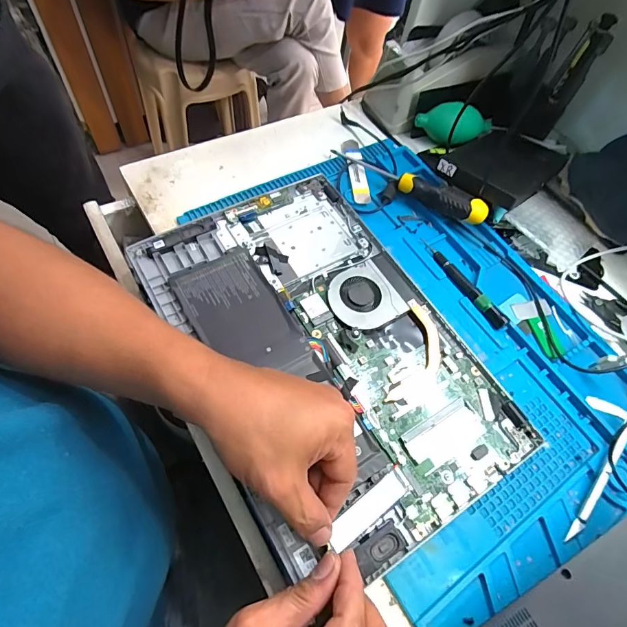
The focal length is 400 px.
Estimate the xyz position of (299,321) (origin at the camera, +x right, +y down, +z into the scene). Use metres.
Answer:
(-0.014, 0.008, 0.383)

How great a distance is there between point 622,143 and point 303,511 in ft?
2.046

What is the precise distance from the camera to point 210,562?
18.14 inches

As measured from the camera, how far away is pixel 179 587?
1.344ft

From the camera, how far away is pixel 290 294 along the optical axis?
0.393 meters

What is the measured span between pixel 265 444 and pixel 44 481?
0.501 feet

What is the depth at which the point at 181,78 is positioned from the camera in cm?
106.5

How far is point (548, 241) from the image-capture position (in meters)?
0.469

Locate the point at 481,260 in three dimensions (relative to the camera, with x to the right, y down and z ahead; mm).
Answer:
(193, -61, 459)

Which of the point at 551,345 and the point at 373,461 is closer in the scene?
the point at 373,461

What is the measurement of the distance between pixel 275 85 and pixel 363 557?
42.39 inches

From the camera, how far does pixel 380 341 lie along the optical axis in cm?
37.9

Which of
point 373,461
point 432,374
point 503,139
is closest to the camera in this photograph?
point 373,461

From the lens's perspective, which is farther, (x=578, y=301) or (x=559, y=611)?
(x=578, y=301)

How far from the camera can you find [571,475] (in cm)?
35.2

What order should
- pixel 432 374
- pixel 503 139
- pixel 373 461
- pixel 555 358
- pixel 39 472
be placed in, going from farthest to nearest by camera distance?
pixel 503 139
pixel 555 358
pixel 432 374
pixel 373 461
pixel 39 472

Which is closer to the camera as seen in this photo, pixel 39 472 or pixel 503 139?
pixel 39 472

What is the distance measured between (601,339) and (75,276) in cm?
49.5

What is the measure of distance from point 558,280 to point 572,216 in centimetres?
10.7

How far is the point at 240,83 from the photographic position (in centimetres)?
115.6

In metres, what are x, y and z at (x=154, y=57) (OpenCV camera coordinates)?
(-0.450, -0.726, 1.133)

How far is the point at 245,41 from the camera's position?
3.298ft

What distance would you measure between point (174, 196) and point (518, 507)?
468mm
